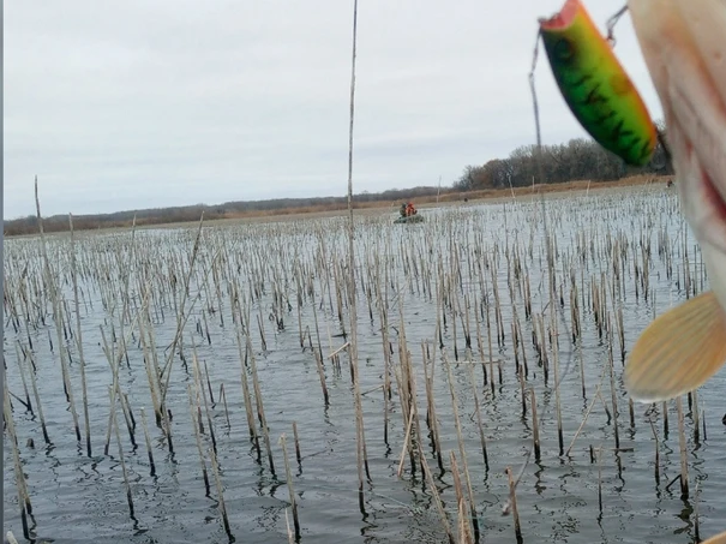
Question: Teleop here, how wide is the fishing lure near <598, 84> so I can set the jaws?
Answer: 2.0 cm

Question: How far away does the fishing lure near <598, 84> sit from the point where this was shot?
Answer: 29.1 cm

